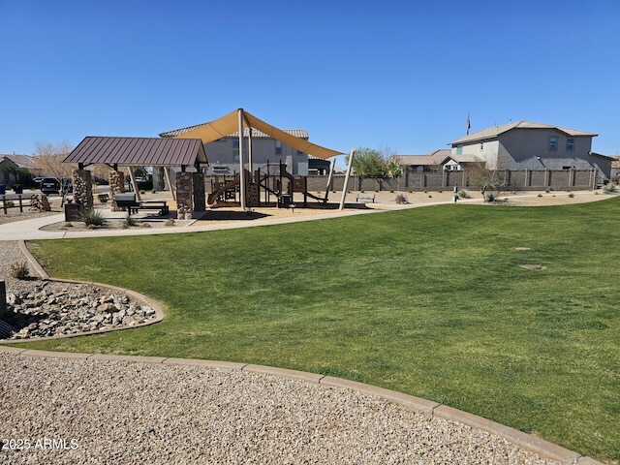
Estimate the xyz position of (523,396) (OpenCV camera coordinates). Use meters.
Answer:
(2.22, 1.71, 4.68)

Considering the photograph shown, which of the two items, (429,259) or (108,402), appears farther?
(429,259)

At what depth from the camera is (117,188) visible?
94.9 ft

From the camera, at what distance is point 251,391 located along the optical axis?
201 inches

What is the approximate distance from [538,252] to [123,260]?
13.7 meters

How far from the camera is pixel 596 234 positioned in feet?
59.9

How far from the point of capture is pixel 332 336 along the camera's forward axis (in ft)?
23.8

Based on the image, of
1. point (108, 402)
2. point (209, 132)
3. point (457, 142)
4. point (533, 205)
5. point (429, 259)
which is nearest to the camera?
point (108, 402)

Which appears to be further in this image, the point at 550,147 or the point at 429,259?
the point at 550,147

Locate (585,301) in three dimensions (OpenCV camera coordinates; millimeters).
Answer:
(5146, 1293, 8398)

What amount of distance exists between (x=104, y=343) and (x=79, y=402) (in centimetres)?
263

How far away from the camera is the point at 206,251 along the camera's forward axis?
15680 mm

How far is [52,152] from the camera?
63.2m

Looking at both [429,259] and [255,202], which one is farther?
[255,202]

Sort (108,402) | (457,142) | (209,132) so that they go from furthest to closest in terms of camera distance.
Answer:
1. (457,142)
2. (209,132)
3. (108,402)

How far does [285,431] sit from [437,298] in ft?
21.2

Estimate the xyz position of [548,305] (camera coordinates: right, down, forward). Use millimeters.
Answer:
(4421, 1354, 8328)

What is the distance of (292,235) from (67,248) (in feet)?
27.4

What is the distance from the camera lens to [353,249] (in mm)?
17078

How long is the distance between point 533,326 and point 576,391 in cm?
242

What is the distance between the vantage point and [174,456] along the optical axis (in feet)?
13.0

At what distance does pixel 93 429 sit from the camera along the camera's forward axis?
4430mm

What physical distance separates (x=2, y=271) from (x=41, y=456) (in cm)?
1047
